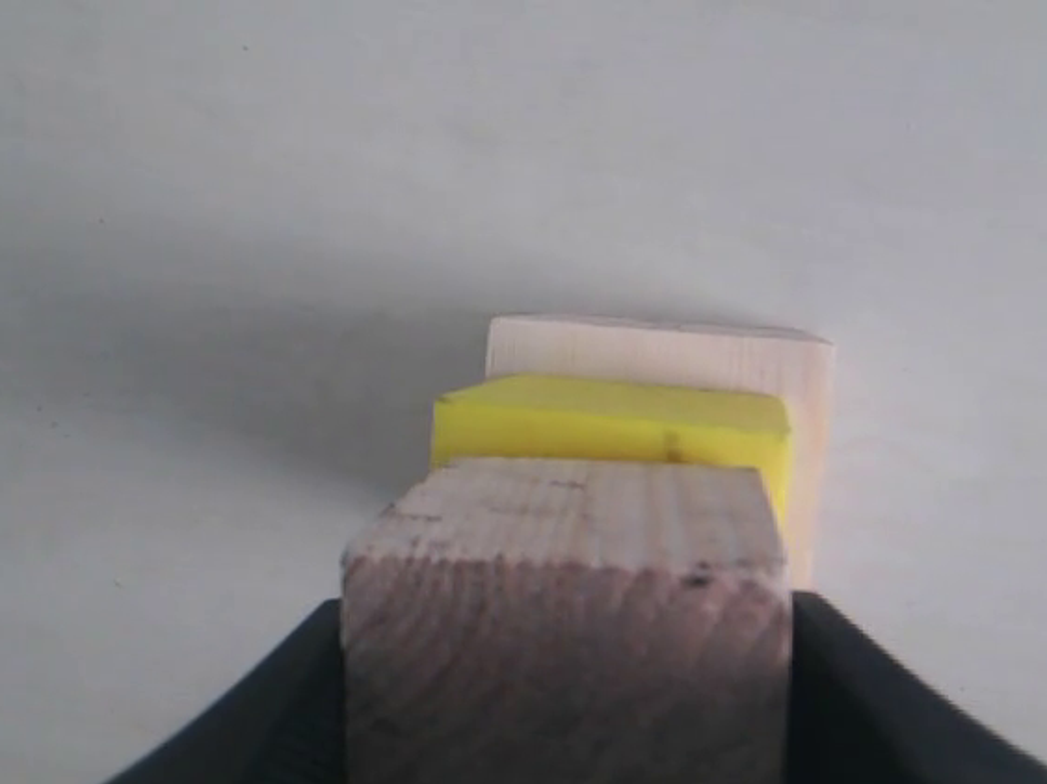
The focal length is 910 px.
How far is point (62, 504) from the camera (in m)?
0.352
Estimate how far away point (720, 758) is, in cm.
10.2
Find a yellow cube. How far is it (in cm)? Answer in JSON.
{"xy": [521, 417], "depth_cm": 15.5}
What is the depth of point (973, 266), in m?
0.266
